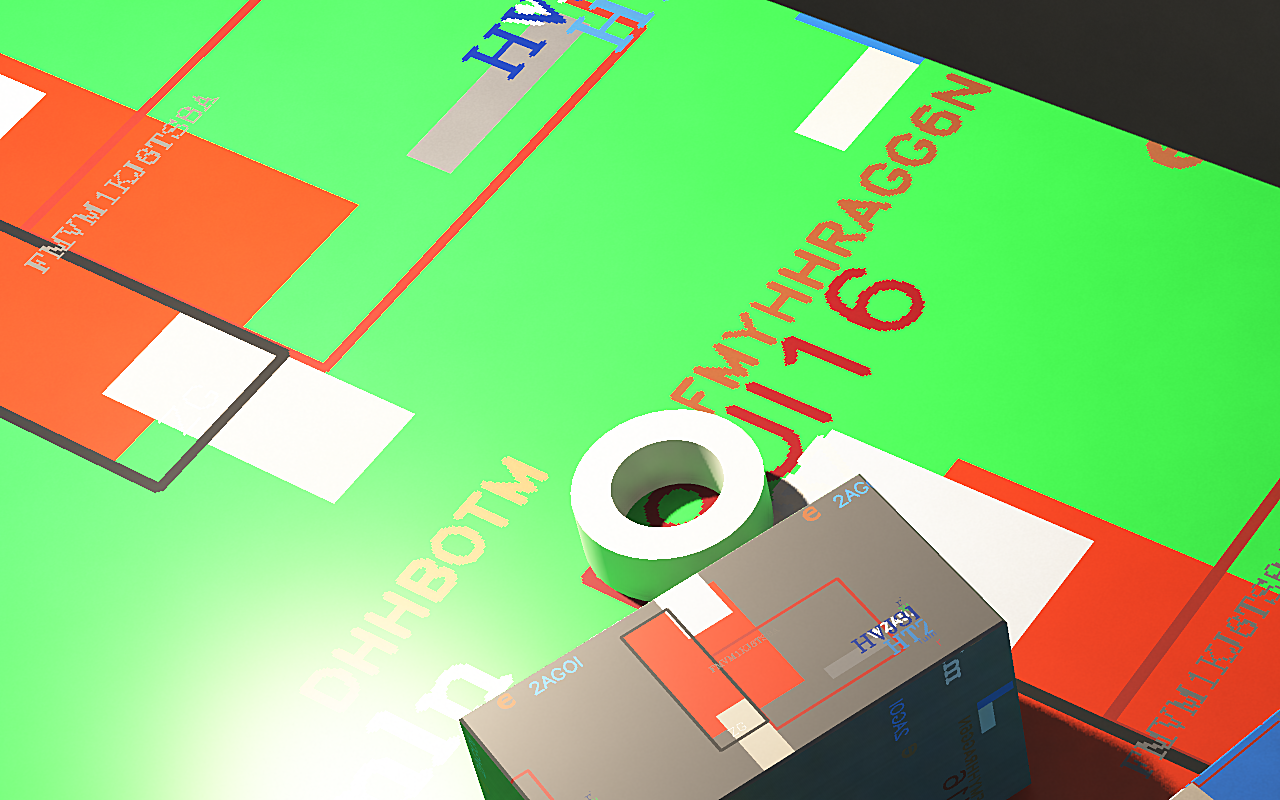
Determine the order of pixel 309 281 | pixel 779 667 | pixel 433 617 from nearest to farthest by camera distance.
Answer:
1. pixel 779 667
2. pixel 433 617
3. pixel 309 281

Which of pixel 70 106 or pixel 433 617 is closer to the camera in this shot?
pixel 433 617

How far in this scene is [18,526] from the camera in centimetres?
115.8

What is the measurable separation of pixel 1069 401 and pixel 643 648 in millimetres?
184

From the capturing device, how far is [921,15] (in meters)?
1.766

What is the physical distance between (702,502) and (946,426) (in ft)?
0.238

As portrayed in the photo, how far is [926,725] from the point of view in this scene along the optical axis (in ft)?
3.261

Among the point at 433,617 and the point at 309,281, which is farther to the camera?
the point at 309,281

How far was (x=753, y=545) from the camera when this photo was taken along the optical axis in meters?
1.016

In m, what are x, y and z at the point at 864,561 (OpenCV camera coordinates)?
(0.057, 0.041, 1.007)

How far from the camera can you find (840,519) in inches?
40.04

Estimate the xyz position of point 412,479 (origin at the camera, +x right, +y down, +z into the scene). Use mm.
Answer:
(-66, 23, 1145)

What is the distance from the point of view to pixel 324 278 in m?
1.205

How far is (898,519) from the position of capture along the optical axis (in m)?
1.014

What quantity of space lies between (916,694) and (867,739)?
1.6cm

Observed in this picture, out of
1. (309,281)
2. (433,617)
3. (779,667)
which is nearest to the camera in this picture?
(779,667)

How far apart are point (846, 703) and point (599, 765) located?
63mm

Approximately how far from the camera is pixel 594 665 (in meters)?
0.998

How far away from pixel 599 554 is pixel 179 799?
0.133m

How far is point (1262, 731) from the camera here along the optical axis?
94.1cm

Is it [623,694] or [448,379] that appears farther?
[448,379]

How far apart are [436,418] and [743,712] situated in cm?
21.0

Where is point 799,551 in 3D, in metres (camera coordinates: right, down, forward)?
(0.041, 0.039, 1.012)
